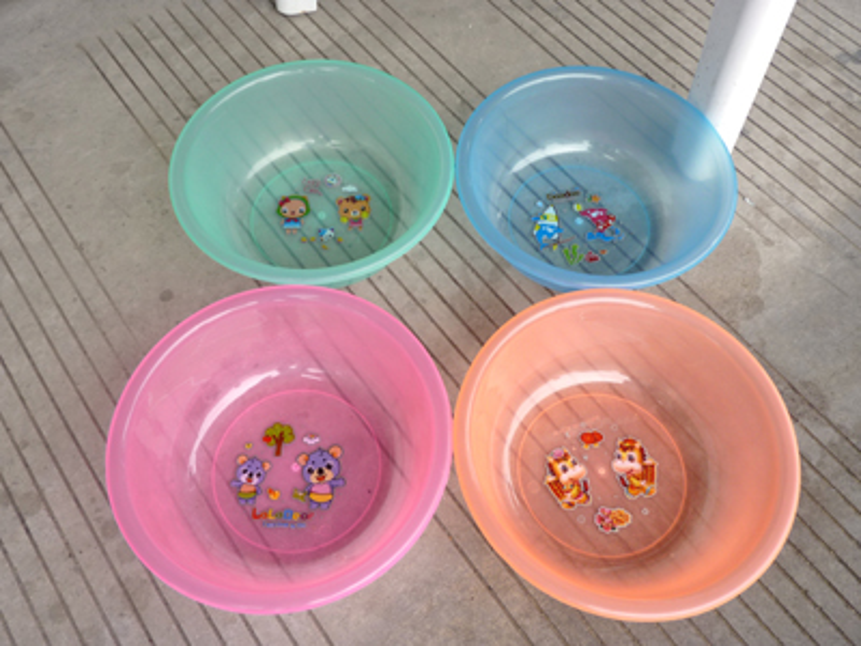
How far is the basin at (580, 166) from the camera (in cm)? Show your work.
Opposite edges: (455, 181), (737, 181)
Physical size ≈ 34.4 cm
Apparent size = 737 − 455 = 282 px
Focal length ≈ 720 px
Distance from the camera = focal length × physical size / apparent size = 720 × 34.4 / 282 = 87.8 cm
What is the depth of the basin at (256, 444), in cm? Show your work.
Opposite edges: (105, 450), (451, 450)
Physical size ≈ 35.0 cm
Apparent size = 451 − 105 = 346 px
Distance from the camera = focal length × physical size / apparent size = 720 × 35.0 / 346 = 72.8 cm
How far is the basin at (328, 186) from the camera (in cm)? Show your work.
Opposite edges: (167, 172), (453, 172)
Physical size ≈ 34.9 cm
Apparent size = 453 − 167 = 286 px
Distance from the camera = focal length × physical size / apparent size = 720 × 34.9 / 286 = 87.9 cm
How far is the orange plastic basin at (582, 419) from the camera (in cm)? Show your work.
Opposite edges: (453, 456), (800, 456)
Physical size ≈ 35.1 cm
Apparent size = 800 − 453 = 347 px
Distance from the camera = focal length × physical size / apparent size = 720 × 35.1 / 347 = 72.8 cm
